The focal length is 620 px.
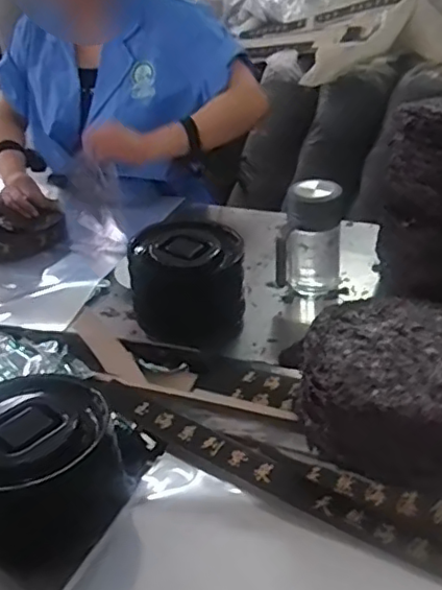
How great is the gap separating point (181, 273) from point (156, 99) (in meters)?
0.554

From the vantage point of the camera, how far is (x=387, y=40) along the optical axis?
6.418 ft

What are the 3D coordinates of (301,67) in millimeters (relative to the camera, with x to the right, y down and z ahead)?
(255, -717, 1991)

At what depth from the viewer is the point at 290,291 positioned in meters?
0.952

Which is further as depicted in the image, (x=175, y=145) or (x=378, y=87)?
(x=378, y=87)

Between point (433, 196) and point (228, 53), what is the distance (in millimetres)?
610

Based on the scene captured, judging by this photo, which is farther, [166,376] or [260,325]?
[260,325]

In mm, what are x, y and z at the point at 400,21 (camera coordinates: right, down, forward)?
(543, -824, 1912)

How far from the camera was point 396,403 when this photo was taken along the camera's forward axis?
1.868ft

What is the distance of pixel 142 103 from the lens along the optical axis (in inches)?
49.36

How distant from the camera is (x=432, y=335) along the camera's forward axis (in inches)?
26.01

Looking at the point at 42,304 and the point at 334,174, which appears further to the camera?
the point at 334,174

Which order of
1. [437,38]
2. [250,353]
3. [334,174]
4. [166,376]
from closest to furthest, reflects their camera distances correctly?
[166,376] → [250,353] → [437,38] → [334,174]

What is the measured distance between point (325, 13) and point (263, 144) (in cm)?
55.9

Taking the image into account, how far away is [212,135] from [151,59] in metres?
0.213

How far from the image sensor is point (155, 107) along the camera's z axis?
125.2cm

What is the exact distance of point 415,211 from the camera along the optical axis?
0.864m

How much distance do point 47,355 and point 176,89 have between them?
2.331 ft

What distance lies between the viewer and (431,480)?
1.947 feet

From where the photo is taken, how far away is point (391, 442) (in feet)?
1.843

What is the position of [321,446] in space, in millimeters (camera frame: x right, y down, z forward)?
(103, 156, 633)

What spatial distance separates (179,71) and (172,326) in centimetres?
66.1

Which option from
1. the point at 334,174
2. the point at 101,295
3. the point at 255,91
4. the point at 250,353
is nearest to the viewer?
the point at 250,353
